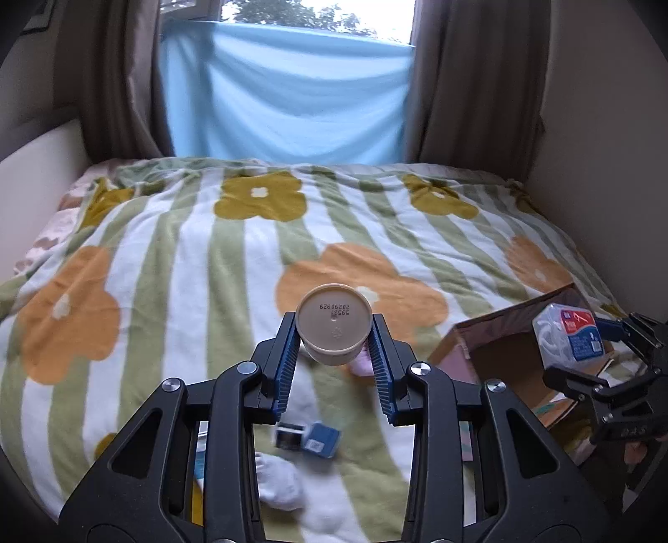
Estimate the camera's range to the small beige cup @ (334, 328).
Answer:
The range from the camera to the small beige cup @ (334, 328) is 11.0 centimeters.
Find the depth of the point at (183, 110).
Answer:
From the viewpoint of this photo, the point at (183, 110) is 82.3 centimeters away.
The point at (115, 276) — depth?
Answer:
The point at (115, 276) lies at roughly 32.8 centimeters from the camera.
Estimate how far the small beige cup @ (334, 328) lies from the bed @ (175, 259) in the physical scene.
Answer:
The bed @ (175, 259) and the small beige cup @ (334, 328) are 41.1 centimeters apart.
